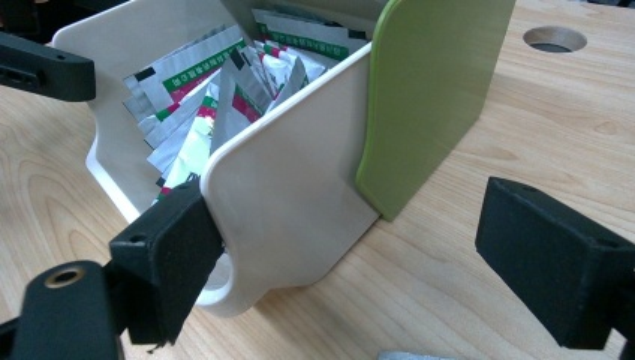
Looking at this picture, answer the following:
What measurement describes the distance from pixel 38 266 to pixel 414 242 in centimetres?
23.6

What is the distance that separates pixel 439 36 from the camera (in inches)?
5.10

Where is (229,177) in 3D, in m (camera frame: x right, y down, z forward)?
(-0.021, 0.000, 0.080)

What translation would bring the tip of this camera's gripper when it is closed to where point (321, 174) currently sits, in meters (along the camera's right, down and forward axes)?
(-0.007, -0.008, -0.003)

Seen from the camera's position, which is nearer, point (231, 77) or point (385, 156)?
point (385, 156)

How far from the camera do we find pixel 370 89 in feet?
0.317

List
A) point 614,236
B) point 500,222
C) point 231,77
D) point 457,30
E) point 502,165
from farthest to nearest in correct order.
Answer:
point 502,165, point 231,77, point 457,30, point 500,222, point 614,236

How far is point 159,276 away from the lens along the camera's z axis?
0.065 meters

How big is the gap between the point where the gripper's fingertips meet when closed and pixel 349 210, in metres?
0.048

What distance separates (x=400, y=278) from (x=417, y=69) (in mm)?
106

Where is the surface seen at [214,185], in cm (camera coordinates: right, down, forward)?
(-2.5, 0.1, 7.8)

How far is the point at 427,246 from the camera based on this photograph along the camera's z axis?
7.17 inches

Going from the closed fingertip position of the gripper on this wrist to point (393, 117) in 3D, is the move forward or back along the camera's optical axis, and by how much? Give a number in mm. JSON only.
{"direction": "forward", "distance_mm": 18}

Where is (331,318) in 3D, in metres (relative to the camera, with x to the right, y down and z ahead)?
(0.007, 0.070, 0.163)

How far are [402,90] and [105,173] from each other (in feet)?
0.494

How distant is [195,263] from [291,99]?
4.7cm

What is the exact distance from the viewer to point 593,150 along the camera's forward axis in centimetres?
21.0

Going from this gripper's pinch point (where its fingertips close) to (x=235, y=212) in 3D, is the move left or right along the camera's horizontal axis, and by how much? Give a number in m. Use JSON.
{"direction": "left", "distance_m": 0.031}

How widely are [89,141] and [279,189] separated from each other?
275mm

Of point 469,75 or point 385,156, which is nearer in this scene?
point 385,156

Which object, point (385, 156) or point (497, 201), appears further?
point (385, 156)

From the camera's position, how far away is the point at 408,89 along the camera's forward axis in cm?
13.0

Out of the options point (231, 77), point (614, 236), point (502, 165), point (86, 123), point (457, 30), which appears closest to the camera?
point (614, 236)

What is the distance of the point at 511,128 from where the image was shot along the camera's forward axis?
0.763ft

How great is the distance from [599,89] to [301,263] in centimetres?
26.6

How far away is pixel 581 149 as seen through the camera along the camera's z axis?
0.212 m

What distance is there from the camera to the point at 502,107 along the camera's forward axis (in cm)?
24.8
